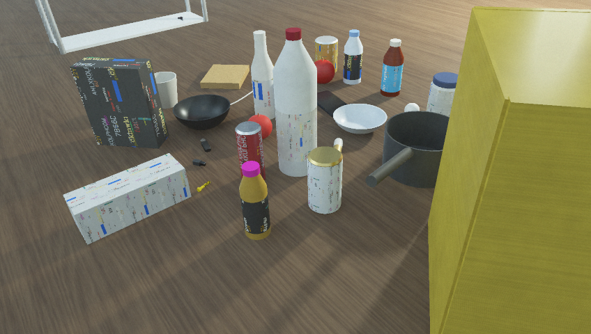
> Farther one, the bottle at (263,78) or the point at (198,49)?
point at (198,49)
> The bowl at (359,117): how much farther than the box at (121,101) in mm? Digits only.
148
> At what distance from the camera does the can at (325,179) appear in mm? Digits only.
768
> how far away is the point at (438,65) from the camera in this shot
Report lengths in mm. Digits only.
1419
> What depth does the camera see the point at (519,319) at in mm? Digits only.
479
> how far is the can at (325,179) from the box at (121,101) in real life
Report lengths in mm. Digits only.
534
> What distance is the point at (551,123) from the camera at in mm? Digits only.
341
